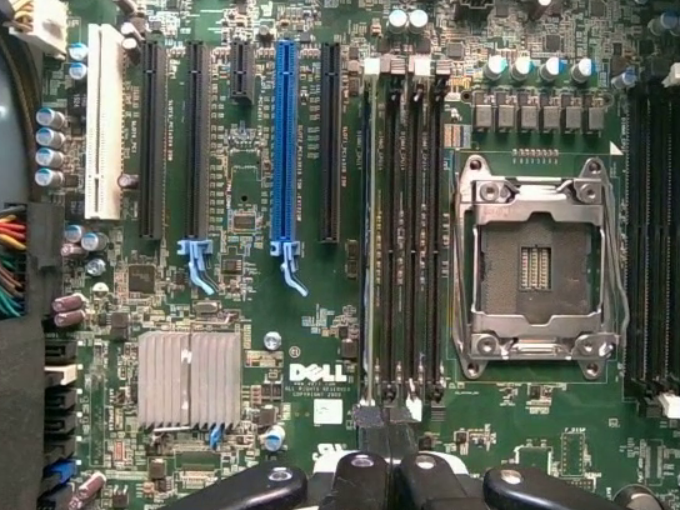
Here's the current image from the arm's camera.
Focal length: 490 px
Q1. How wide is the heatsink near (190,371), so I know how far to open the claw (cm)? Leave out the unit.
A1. 4.4

